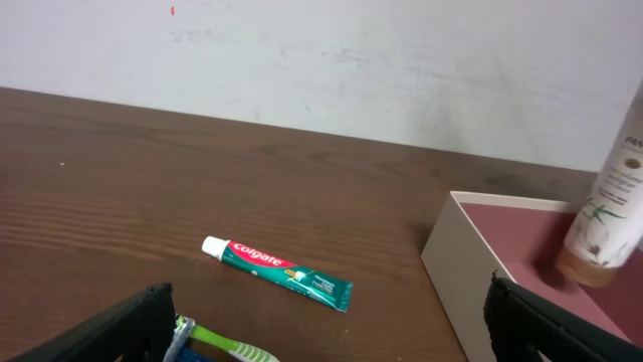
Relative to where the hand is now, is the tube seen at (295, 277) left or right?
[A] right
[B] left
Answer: B
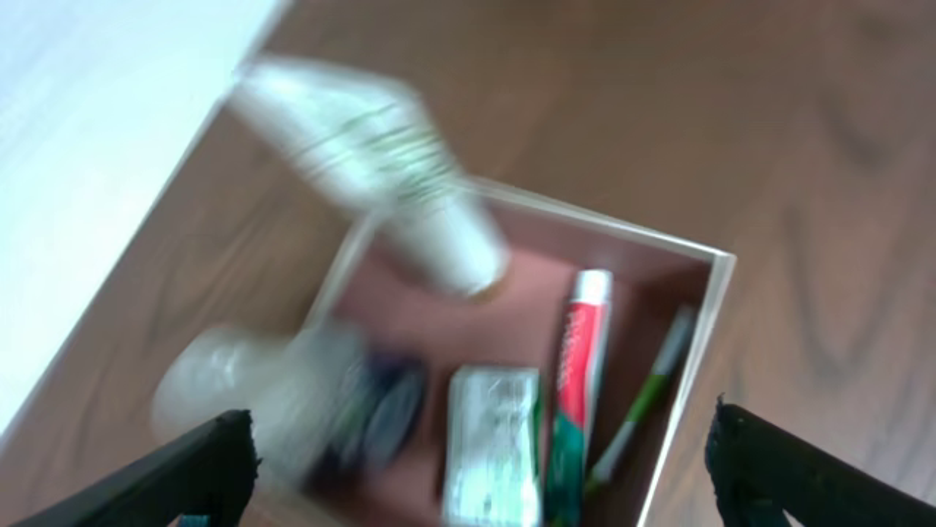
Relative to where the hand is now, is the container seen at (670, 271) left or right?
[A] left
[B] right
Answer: B
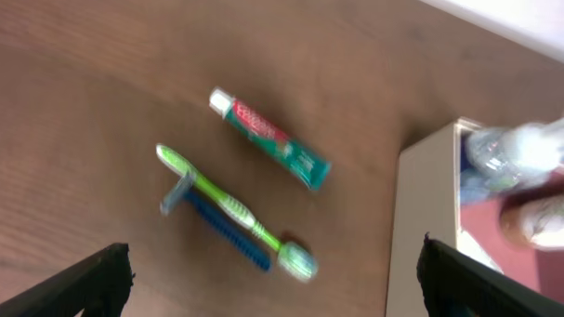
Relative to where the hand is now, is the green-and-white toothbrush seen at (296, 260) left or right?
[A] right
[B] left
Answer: A
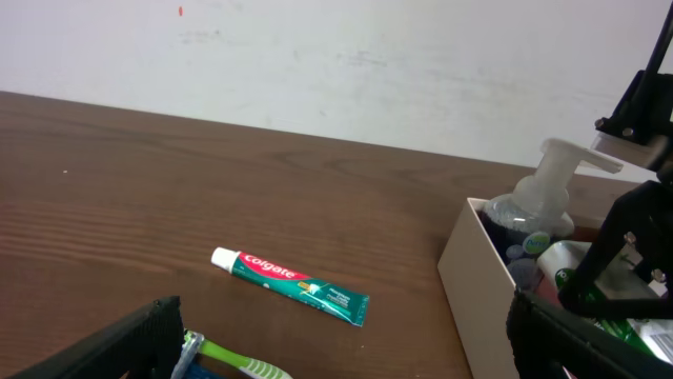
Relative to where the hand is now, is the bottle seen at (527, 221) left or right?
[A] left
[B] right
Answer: B
